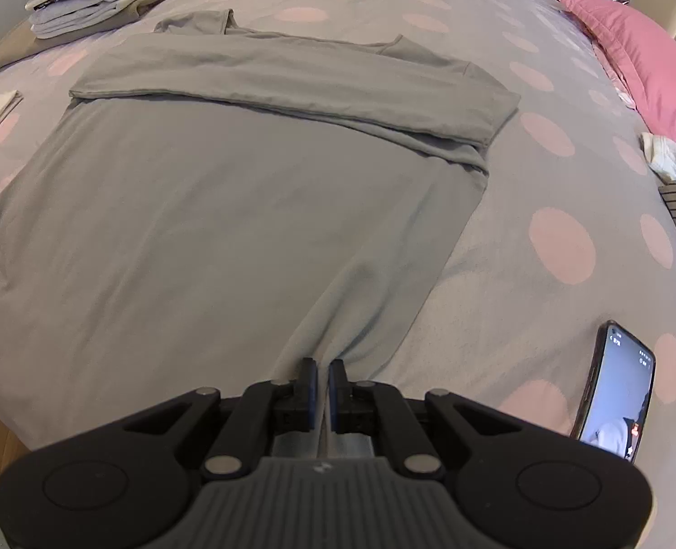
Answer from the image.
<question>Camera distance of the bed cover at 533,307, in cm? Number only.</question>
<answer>19.8</answer>
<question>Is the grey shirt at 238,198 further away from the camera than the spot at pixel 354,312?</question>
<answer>Yes</answer>
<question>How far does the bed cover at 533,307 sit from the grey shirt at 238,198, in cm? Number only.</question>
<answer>20.8</answer>
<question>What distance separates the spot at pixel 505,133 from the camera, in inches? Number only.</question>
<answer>10.8</answer>
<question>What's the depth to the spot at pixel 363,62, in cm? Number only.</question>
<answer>29.9</answer>
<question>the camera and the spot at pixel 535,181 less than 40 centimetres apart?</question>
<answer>Yes</answer>
